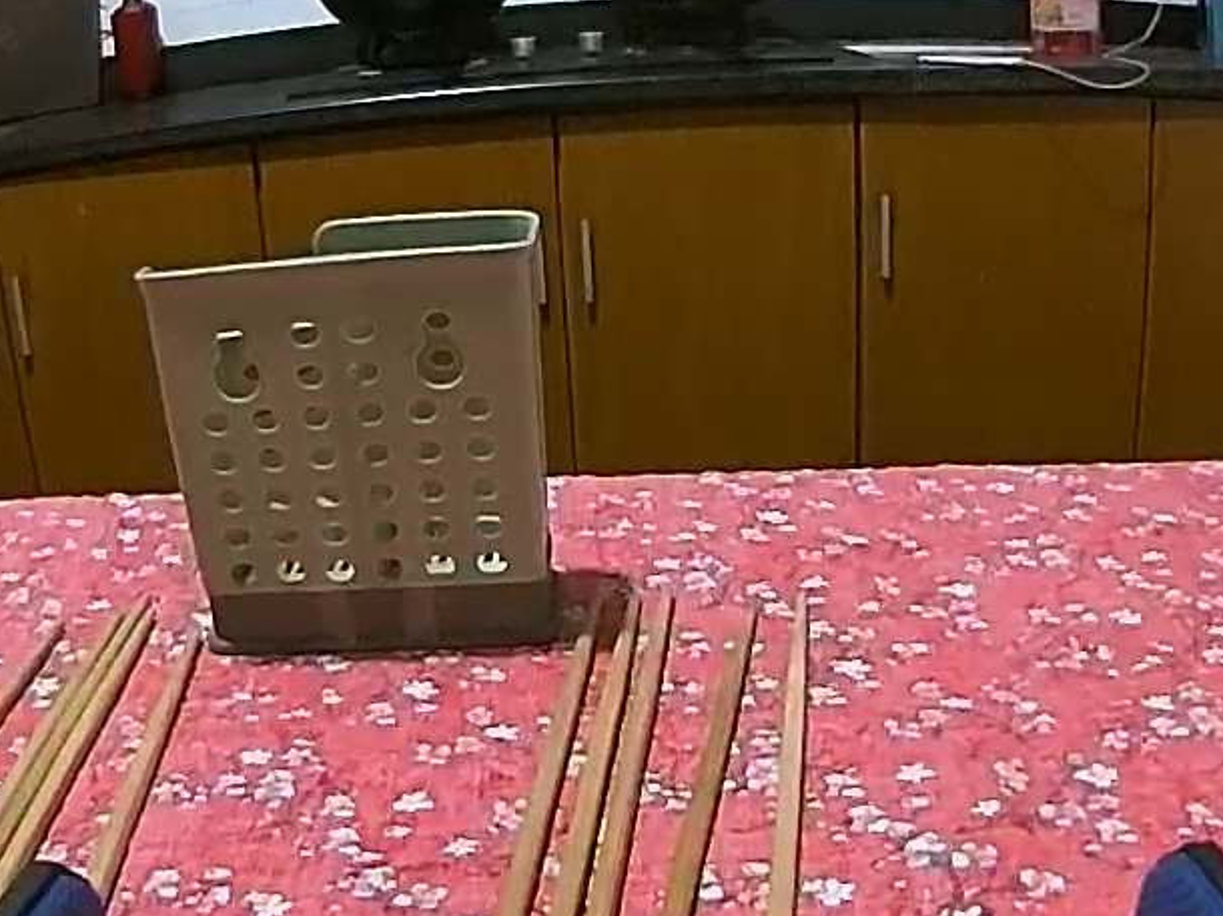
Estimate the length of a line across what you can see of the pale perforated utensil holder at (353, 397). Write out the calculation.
Actual span ~ 12.9 cm
Edges: (173, 444), (543, 426)
Span in the image = sqrt((543 - 173)**2 + (444 - 426)**2) = 370 px
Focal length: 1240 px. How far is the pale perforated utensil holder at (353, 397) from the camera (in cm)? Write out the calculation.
Depth = focal length * actual span / span in the image = 1240 * 12.9 / 370 = 43.2 cm
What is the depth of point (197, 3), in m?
1.885
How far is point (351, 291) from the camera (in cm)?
38.3
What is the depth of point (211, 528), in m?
0.421
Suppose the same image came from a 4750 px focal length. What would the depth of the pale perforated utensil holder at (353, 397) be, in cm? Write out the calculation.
Depth = focal length * actual span / span in the image = 4750 * 12.9 / 370 = 165.6 cm
